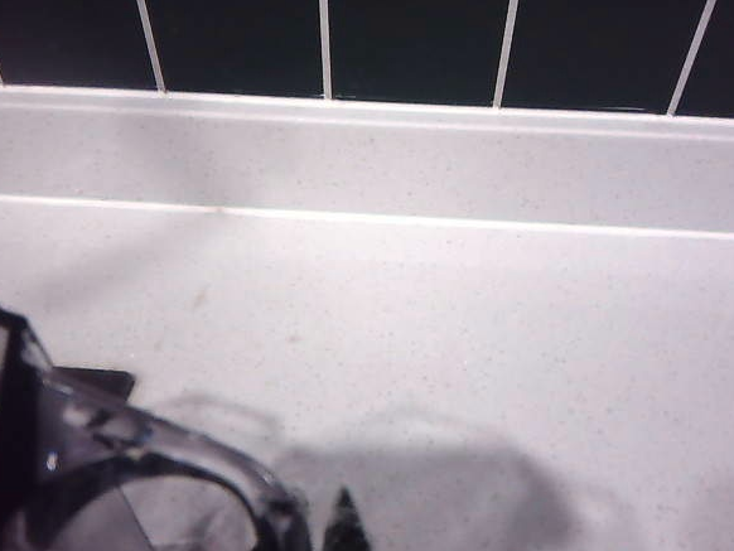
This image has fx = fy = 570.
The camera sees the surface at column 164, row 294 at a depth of 0.248 meters.
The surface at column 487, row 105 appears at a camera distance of 0.262 meters.
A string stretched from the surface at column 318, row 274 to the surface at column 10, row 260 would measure 0.140 meters.
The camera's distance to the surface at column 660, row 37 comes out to 0.238 meters.
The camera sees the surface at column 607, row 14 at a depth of 0.234 meters.
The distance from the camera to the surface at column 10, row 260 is 0.264 meters.
